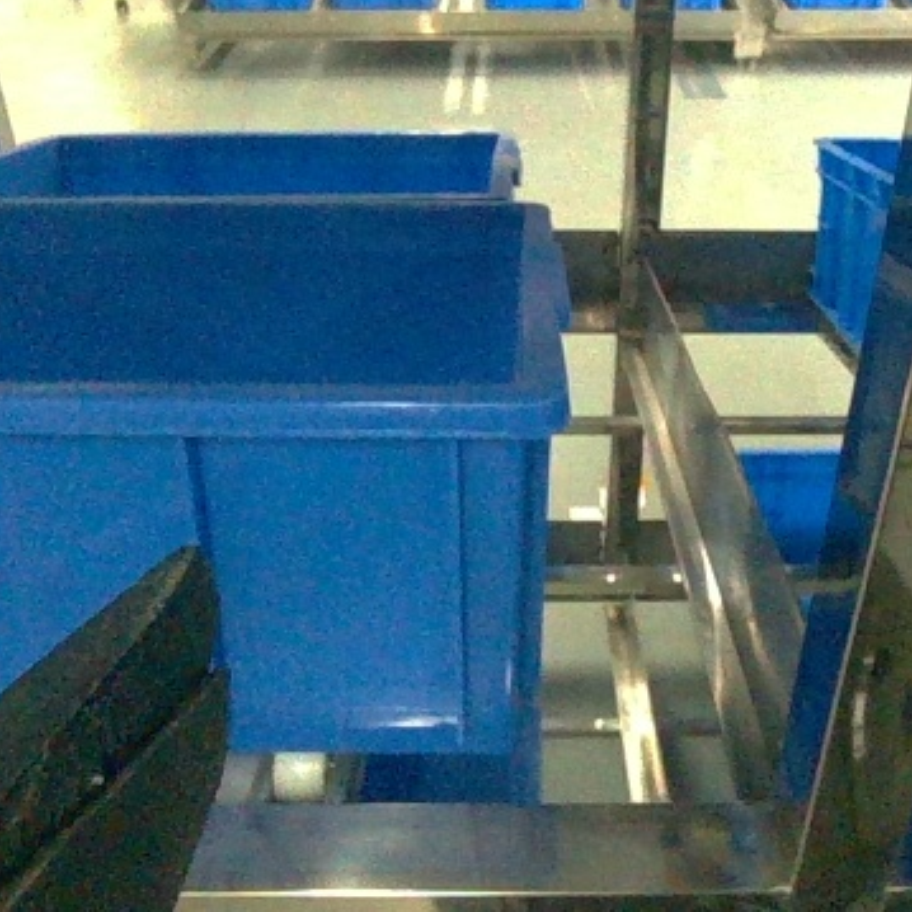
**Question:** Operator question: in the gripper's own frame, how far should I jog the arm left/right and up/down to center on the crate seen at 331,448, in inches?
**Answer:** 3.5 to the left; 6.3 down

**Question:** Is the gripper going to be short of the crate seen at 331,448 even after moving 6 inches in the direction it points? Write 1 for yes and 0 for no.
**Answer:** 1

